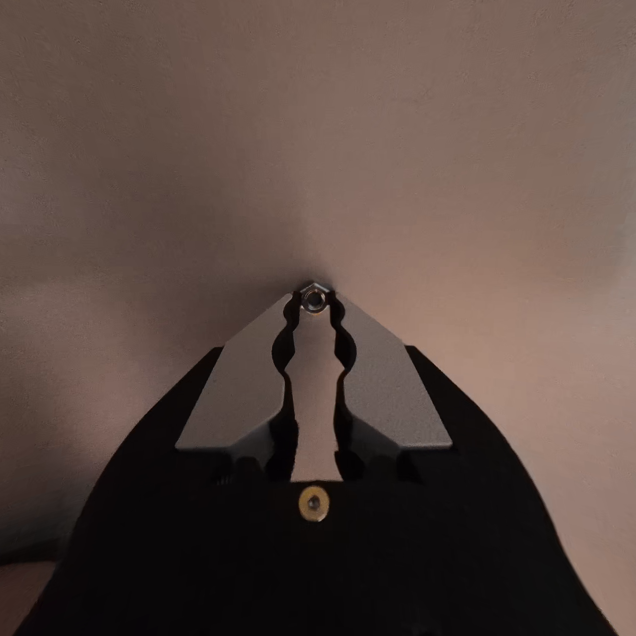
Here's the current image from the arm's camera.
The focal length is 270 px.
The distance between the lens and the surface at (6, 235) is 14.0 cm.
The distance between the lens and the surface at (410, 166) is 13.8 cm.
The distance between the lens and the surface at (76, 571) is 4.5 cm.
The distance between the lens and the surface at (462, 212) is 14.5 cm.
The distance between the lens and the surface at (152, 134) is 13.0 cm.
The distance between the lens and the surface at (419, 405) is 7.3 cm.
